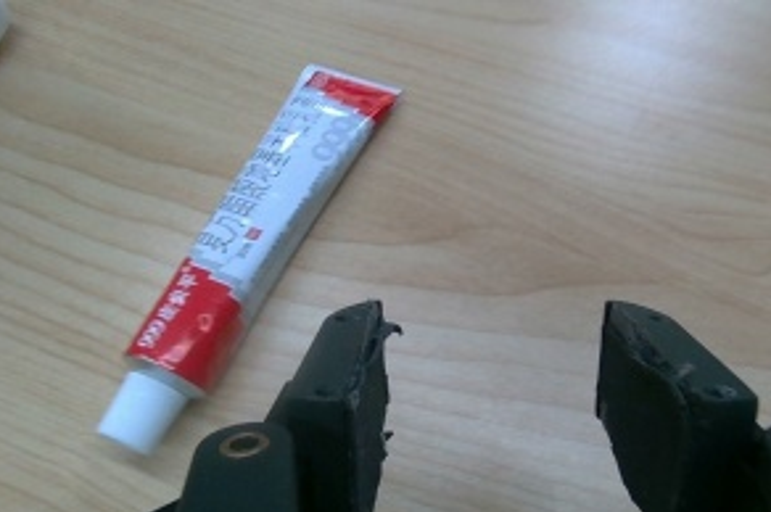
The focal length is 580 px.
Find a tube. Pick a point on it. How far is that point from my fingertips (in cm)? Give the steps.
Where the fingertips would meet: pixel (493, 349), depth ~ 11.2 cm
Tube: pixel (252, 225), depth ~ 15.2 cm
Ahead = object depth - fingertip depth = 15.2 - 11.2 = 4.0 cm
Right of the fingertips ~ -6.1 cm
Down from the fingertips ~ -3.1 cm
Distance = sqrt(ahead**2 + right**2 + down**2) = sqrt(4.0**2 + (-6.1)**2 + (-3.1)**2) = 7.9 cm
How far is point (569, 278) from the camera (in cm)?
17.3
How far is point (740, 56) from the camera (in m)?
0.219
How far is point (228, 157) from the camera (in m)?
0.180
